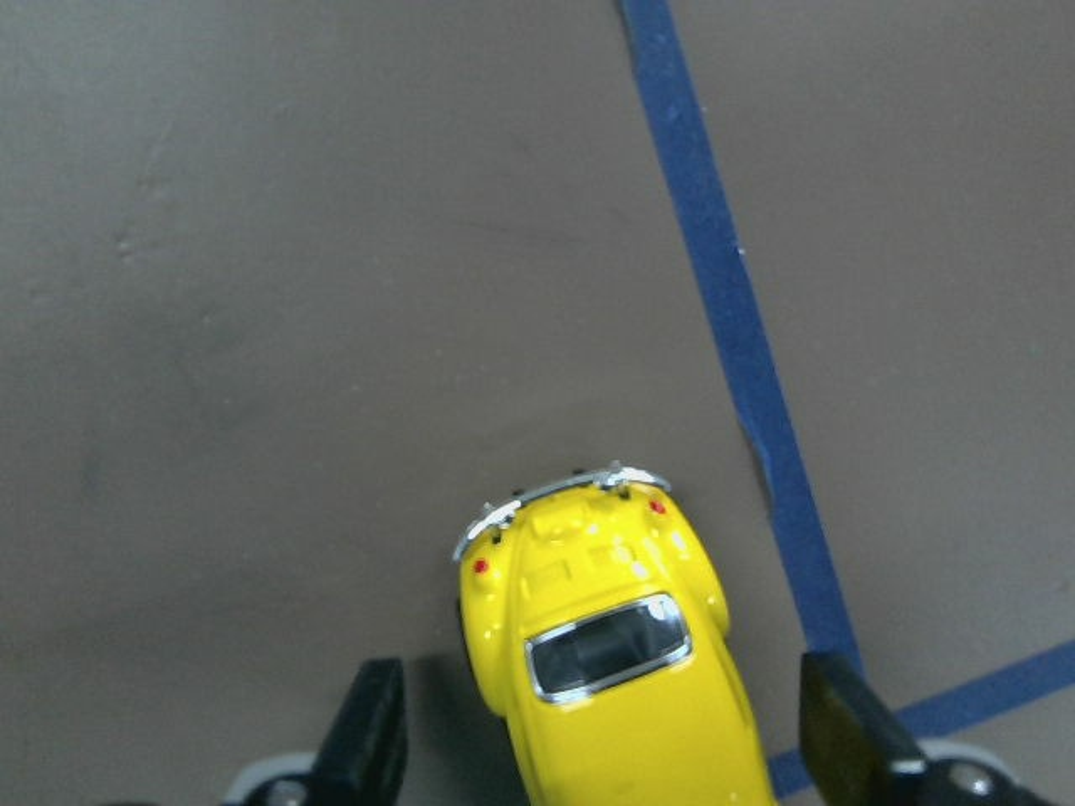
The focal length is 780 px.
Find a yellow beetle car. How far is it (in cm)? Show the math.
Position in the image: (595, 612)
Edge pixels: (480, 687), (727, 625)
Size in the image = sqrt((727 - 480)^2 + (687 - 625)^2) = 255 px
Actual size: about 4.3 cm
Distance = focal length * actual size / size in the image = 780 * 4.3 / 255 = 13.2 cm
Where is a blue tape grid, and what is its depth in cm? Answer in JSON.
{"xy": [662, 76], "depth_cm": 14.2}
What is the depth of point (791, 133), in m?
0.145
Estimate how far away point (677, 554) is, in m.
0.132
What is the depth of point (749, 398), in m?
0.151
